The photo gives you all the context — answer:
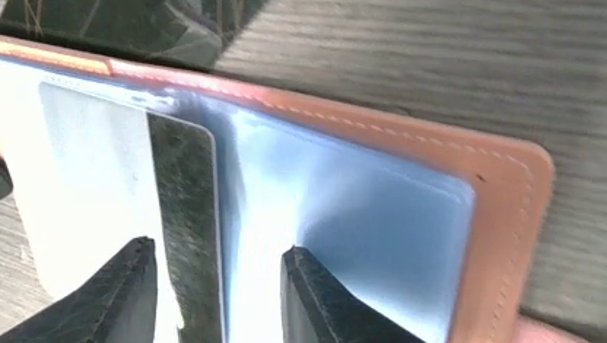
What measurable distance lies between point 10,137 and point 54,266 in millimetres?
51

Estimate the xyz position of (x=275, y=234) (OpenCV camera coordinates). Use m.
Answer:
(-0.007, 0.015, 0.152)

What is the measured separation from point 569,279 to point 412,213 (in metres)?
0.033

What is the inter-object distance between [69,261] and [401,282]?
0.118 m

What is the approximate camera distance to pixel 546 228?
4.95 inches

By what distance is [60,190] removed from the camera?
0.183 m

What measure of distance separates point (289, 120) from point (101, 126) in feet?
0.179

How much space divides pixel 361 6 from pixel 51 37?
89 millimetres

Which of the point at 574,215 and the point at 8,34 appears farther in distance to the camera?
the point at 8,34

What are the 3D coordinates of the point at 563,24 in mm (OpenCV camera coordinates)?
(41, -23, 106)

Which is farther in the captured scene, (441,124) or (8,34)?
(8,34)

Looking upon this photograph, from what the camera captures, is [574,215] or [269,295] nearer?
[574,215]

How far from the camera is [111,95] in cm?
15.4

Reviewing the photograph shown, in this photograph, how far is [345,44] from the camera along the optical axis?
0.125m

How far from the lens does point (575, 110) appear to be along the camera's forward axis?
0.112 meters

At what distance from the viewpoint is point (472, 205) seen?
0.124 m

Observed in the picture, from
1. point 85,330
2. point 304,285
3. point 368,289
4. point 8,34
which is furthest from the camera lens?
point 8,34

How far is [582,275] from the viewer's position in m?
0.127

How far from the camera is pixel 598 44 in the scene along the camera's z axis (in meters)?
0.105

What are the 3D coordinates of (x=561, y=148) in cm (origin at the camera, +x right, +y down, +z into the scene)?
(4.5, -0.4, 11.6)

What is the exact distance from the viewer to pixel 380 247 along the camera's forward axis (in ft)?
0.450

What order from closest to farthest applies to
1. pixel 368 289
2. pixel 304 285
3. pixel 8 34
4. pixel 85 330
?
pixel 85 330, pixel 304 285, pixel 368 289, pixel 8 34
